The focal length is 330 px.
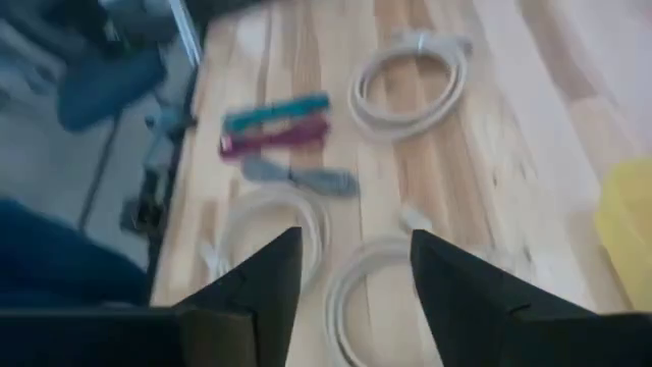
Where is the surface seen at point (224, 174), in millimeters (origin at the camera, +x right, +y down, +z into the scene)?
(-139, -13, 447)

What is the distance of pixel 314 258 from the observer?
348 millimetres

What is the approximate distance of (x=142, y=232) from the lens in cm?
43.7

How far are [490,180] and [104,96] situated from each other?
1365mm

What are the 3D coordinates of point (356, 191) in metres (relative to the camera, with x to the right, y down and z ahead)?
(0.033, 0.007, 0.367)

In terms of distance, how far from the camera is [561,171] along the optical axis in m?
0.302

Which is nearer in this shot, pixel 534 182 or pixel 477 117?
pixel 534 182

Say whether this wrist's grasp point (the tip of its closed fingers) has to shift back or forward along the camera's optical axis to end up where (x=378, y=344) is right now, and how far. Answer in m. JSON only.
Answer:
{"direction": "forward", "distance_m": 0.182}

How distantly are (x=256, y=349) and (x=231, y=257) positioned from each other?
13.58 inches

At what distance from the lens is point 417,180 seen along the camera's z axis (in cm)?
34.7

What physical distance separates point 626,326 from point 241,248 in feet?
1.237

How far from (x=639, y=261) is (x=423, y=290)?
27.0cm

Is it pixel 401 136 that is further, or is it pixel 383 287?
pixel 401 136

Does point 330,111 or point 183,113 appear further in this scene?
point 183,113

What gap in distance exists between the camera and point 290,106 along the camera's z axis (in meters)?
0.451

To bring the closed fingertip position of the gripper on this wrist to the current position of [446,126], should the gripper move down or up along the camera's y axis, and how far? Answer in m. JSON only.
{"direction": "up", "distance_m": 0.082}

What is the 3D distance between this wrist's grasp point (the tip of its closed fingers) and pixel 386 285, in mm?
222

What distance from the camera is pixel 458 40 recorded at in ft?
1.337

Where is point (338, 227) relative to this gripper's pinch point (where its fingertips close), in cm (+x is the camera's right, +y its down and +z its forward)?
(0.3, 2.8, 24.6)

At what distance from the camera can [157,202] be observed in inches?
17.63

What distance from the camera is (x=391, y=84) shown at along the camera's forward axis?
417 mm

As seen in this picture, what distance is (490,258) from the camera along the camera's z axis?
29.1cm

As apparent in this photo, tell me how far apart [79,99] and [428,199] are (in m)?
1.447

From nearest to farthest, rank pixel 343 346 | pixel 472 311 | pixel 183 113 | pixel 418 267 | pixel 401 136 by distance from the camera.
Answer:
pixel 472 311 < pixel 418 267 < pixel 343 346 < pixel 401 136 < pixel 183 113

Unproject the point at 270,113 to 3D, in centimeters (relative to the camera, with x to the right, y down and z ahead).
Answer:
(-7.8, -9.9, 45.8)

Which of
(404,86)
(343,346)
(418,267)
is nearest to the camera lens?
(418,267)

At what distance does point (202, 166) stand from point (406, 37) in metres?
0.329
